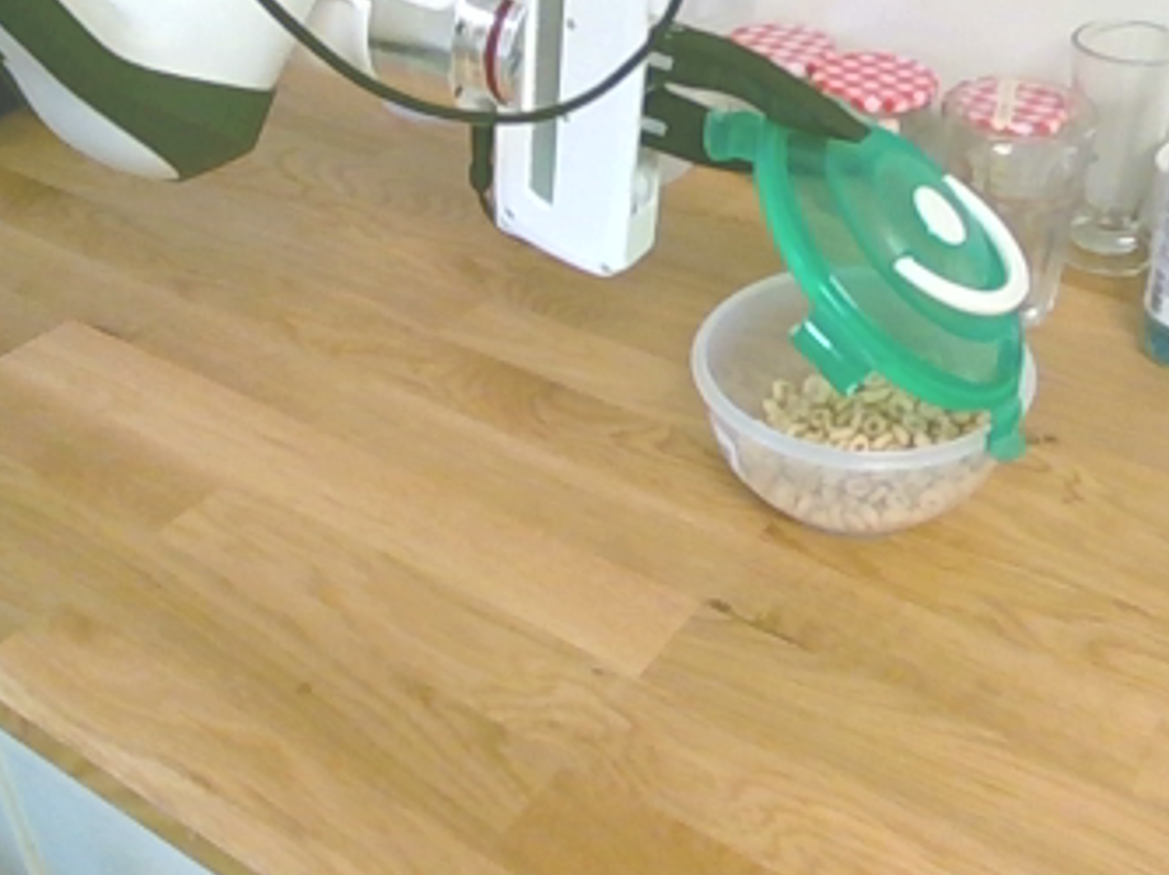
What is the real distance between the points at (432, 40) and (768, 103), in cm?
15.3
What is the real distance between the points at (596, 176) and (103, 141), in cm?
20.7
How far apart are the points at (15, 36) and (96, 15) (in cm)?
2.9
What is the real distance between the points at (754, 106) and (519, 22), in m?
0.12
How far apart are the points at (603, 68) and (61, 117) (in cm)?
21.9
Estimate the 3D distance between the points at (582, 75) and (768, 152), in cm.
9.1
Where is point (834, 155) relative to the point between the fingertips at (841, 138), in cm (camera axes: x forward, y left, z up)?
-0.2, 0.3, -0.8
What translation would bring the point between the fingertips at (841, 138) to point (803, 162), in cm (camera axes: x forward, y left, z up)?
0.1, 1.6, -1.0
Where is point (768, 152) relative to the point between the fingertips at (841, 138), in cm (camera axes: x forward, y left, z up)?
0.6, 3.1, -0.6
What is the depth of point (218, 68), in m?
0.55
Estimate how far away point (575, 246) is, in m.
0.65
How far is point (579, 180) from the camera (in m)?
0.63
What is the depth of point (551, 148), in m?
0.63
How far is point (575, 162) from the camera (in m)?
0.63
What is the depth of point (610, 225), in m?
0.64
